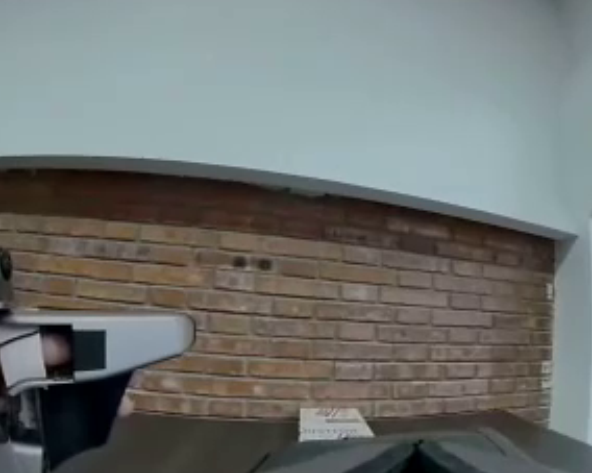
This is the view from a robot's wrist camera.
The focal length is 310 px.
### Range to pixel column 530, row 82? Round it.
Maybe 39 in.

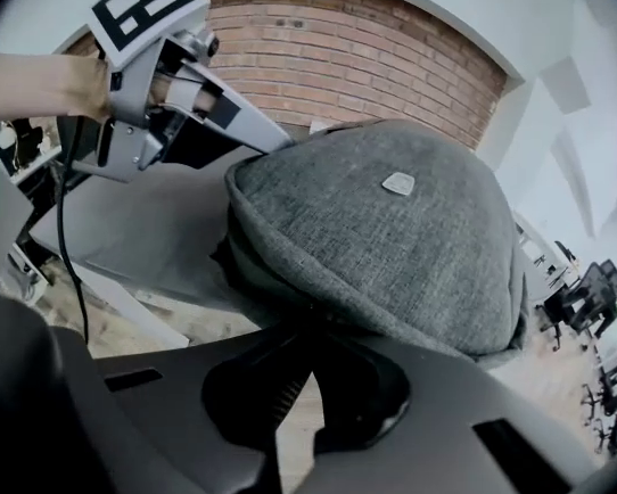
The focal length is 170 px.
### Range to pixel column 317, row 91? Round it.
Maybe 22 in.

